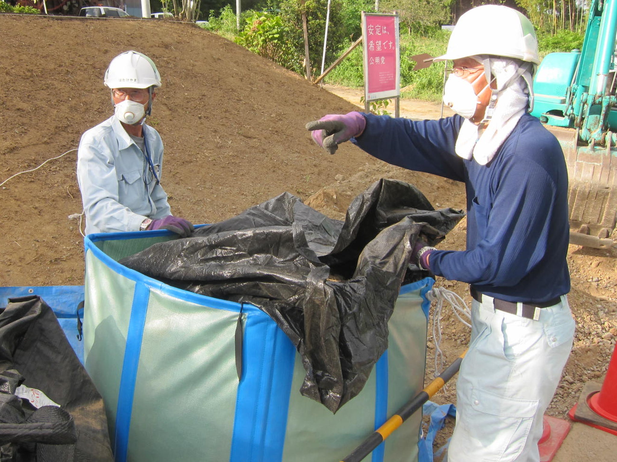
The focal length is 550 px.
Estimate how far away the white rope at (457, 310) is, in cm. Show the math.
Endpoints: (429, 290), (438, 375)
Real size ≈ 33.0 cm
Size in pixels = √((438 − 429)² + (375 − 290)²) = 85 px
Distance from the camera = focal length × real size ÷ size in pixels = 550 × 33.0 ÷ 85 = 213.5 cm
